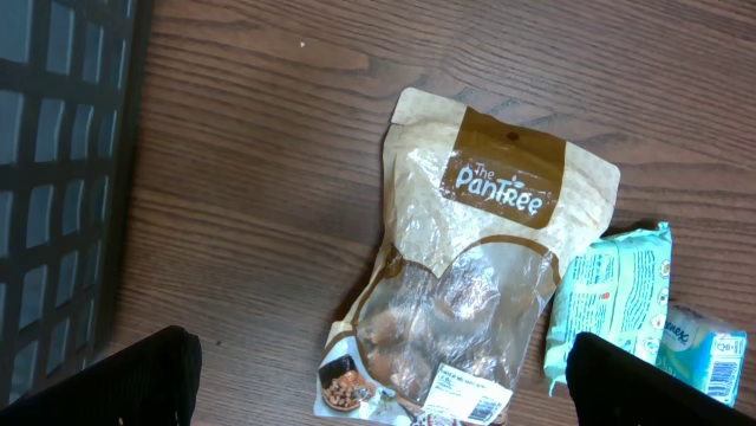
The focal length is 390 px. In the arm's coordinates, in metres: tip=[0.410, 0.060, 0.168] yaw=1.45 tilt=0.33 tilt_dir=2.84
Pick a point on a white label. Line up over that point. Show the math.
White label: pixel (466, 398)
Going straight down, the gripper lands at: (363, 229)
Offset right in the picture ≈ 0.066 m
Offset up in the picture ≈ -0.105 m
Picture right, in the arm's axes = (cos(yaw), sin(yaw)) = (cos(1.45), sin(1.45)) = (0.121, 0.993)
Picture up, in the arm's axes = (-sin(yaw), cos(yaw)) = (-0.993, 0.121)
Move = offset right × picture right + offset up × picture up = 0.066 × (0.121, 0.993) + (-0.105) × (-0.993, 0.121) = (0.112, 0.053) m
Target = tip + move = (0.410, 0.060) + (0.112, 0.053) = (0.522, 0.113) m
Distance to move = √(0.112² + 0.053²) = 0.124 m
Lined up before the move (within 0.02 m)? 0.124 ≥ 0.02, so no
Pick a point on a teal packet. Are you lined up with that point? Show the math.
Teal packet: pixel (612, 290)
Going straight down, the gripper lands at: (363, 229)
Offset right in the picture ≈ 0.166 m
Offset up in the picture ≈ -0.036 m
Picture right, in the arm's axes = (cos(yaw), sin(yaw)) = (cos(1.45), sin(1.45)) = (0.121, 0.993)
Picture up, in the arm's axes = (-sin(yaw), cos(yaw)) = (-0.993, 0.121)
Move = offset right × picture right + offset up × picture up = 0.166 × (0.121, 0.993) + (-0.036) × (-0.993, 0.121) = (0.056, 0.160) m
Target = tip + move = (0.410, 0.060) + (0.056, 0.160) = (0.466, 0.220) m
Distance to move = √(0.056² + 0.160²) = 0.170 m
Lined up (within 0.02 m)? 0.170 ≥ 0.02, so no
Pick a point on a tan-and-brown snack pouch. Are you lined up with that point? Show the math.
Tan-and-brown snack pouch: pixel (500, 197)
Going straight down, the gripper lands at: (363, 229)
Offset right in the picture ≈ 0.082 m
Offset up in the picture ≈ 0.026 m
Picture right, in the arm's axes = (cos(yaw), sin(yaw)) = (cos(1.45), sin(1.45)) = (0.121, 0.993)
Picture up, in the arm's axes = (-sin(yaw), cos(yaw)) = (-0.993, 0.121)
Move = offset right × picture right + offset up × picture up = 0.082 × (0.121, 0.993) + 0.026 × (-0.993, 0.121) = (-0.016, 0.085) m
Target = tip + move = (0.410, 0.060) + (-0.016, 0.085) = (0.394, 0.145) m
Distance to move = √((-0.016)² + 0.085²) = 0.086 m
Lined up (within 0.02 m)? 0.086 ≥ 0.02, so no
